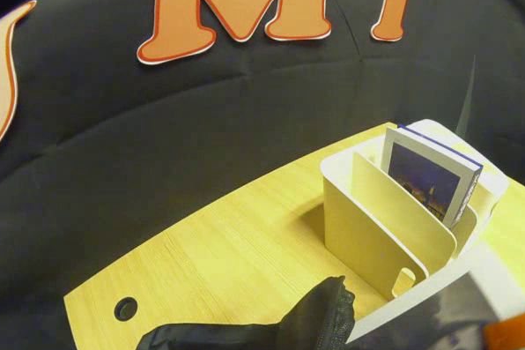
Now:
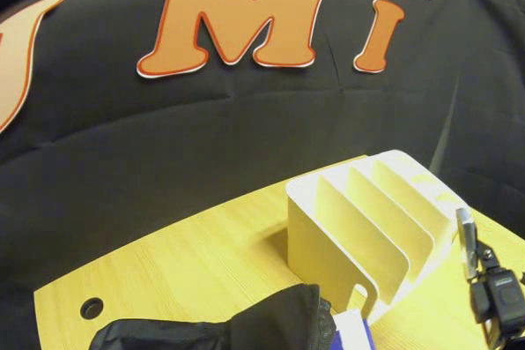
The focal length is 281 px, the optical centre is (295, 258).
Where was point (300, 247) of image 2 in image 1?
[339, 229]
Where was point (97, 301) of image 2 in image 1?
[130, 301]
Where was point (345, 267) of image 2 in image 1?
[389, 248]
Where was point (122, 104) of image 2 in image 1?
[128, 95]
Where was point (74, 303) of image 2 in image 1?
[106, 305]
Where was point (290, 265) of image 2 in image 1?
[328, 247]
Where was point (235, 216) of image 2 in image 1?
[264, 196]
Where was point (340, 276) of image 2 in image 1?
[384, 258]
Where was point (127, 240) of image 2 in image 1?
[153, 232]
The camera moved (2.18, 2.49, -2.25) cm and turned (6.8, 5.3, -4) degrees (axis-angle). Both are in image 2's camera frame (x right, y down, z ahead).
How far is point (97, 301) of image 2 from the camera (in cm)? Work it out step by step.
In image 1: (130, 301)
Lens distortion: too large to triangulate
Estimated depth ≈ 44.4 cm
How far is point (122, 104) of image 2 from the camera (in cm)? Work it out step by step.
In image 1: (128, 95)
Lens distortion: too large to triangulate
Estimated depth ≈ 32.1 cm
